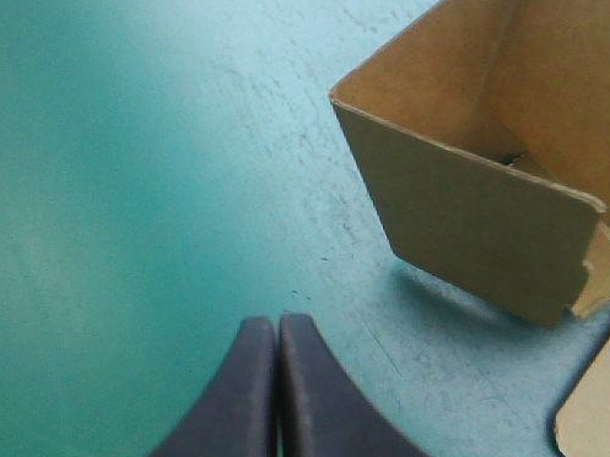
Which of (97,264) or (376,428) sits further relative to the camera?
(97,264)

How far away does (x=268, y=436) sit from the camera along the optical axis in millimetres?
86

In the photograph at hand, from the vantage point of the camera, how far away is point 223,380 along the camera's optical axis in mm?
91

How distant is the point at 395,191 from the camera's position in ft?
0.930

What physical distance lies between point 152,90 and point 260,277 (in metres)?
0.178

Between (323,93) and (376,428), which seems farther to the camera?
(323,93)

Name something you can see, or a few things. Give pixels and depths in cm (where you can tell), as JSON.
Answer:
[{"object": "box", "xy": [470, 208]}, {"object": "teal-green cover", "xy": [42, 233], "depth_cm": 44.4}]

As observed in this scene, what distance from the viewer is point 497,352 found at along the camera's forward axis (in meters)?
0.375

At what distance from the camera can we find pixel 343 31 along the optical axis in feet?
1.503

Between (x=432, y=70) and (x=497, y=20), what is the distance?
1.36 inches

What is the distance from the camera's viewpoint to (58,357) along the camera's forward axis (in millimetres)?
413

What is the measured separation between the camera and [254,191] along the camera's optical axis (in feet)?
1.408

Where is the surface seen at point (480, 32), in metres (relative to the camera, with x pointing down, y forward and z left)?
(-0.088, 0.275, -0.078)

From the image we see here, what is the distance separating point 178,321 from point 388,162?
0.701ft

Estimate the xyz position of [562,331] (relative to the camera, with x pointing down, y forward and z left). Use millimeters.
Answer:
(60, 374, -151)

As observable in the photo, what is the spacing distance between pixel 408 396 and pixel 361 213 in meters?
0.119

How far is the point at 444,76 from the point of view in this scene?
284mm
